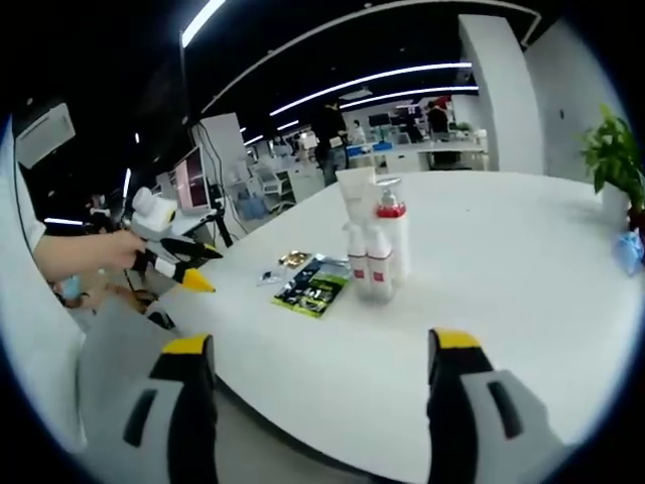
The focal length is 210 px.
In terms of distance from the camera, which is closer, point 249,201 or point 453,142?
point 453,142

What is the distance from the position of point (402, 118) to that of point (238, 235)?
4.25m

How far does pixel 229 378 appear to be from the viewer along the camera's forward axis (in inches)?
8.82

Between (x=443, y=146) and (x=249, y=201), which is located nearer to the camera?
(x=443, y=146)

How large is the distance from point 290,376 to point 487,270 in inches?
13.40

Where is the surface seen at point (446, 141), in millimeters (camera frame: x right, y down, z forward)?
(1956, -1541, 2590)

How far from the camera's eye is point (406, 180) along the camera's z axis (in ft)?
2.91

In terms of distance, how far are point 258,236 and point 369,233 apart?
52.7 cm

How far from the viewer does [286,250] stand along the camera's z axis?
549 millimetres

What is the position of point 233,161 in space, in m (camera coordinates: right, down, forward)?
(-1.965, -1.779, 4.234)

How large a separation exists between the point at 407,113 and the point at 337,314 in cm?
505.0

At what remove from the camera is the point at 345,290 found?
1.130 feet

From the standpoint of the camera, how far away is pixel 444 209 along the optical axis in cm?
52.2

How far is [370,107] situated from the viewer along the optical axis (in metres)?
4.50

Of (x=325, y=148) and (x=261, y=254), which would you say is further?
(x=325, y=148)

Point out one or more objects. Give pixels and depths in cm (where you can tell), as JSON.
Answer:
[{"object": "tube", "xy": [355, 201], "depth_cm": 30.3}, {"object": "gold sachet", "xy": [293, 259], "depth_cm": 49.3}, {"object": "table", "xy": [504, 252]}, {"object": "red-capped bottle", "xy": [391, 237], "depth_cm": 28.1}, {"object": "plant", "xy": [613, 162]}, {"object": "green sachet", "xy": [312, 290], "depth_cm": 36.2}]

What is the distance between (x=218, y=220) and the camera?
826 millimetres

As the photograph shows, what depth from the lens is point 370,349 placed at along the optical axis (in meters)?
0.23
